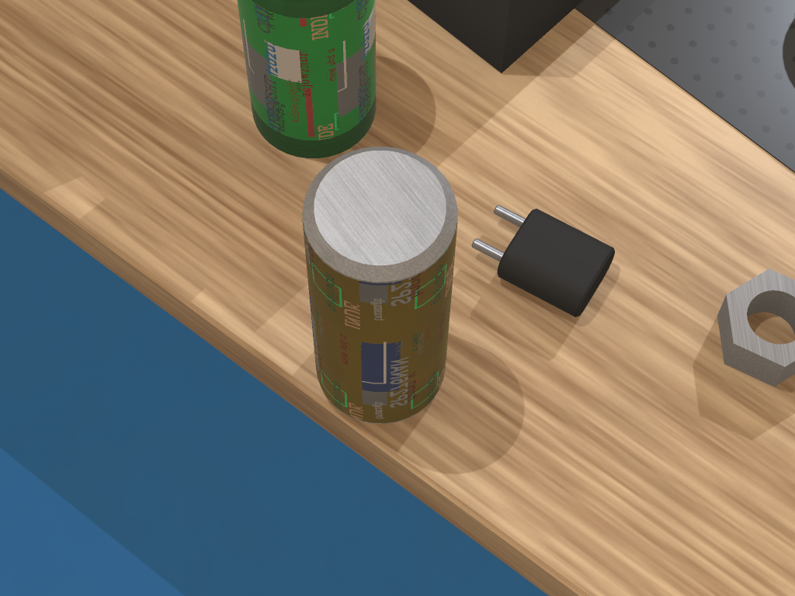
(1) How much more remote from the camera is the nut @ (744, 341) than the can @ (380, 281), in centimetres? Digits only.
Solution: 11.2
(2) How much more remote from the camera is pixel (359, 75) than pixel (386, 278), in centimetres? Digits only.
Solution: 13.3
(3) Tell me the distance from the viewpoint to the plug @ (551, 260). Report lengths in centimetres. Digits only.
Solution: 67.2
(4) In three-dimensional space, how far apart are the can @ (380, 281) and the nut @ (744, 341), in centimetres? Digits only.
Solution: 18.5
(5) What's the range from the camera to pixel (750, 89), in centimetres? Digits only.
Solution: 73.3
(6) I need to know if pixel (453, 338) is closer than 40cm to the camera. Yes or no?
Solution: No
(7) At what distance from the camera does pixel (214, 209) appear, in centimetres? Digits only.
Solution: 70.4
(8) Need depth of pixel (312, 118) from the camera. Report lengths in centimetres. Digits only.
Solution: 68.7
